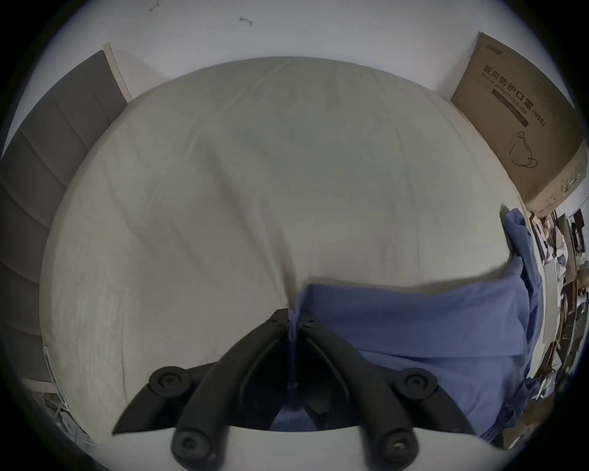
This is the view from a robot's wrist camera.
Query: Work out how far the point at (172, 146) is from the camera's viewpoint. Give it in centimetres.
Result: The point at (172, 146) sits about 17.8 cm away.
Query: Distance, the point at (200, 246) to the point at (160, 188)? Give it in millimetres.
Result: I'd say 96 mm.
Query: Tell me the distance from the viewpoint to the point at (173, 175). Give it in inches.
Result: I'd say 6.1 in.
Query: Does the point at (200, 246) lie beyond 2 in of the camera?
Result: yes
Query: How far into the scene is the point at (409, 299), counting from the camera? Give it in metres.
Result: Maybe 0.117 m.
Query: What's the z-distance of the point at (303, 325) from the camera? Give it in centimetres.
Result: The camera is 8.6 cm from the point at (303, 325).
